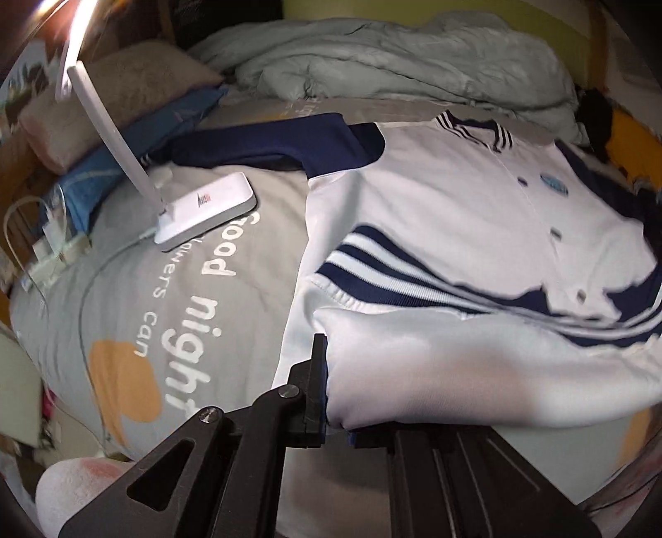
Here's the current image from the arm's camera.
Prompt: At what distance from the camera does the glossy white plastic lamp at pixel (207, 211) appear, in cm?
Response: 25.0 centimeters

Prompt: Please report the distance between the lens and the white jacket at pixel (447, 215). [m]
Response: 0.237 meters

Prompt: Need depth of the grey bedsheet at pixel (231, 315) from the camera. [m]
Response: 0.188 meters

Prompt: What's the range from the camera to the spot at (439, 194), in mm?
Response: 262 millimeters

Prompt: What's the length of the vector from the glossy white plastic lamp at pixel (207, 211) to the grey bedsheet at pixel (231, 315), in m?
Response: 0.132 meters

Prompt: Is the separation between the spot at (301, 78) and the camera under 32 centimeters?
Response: No

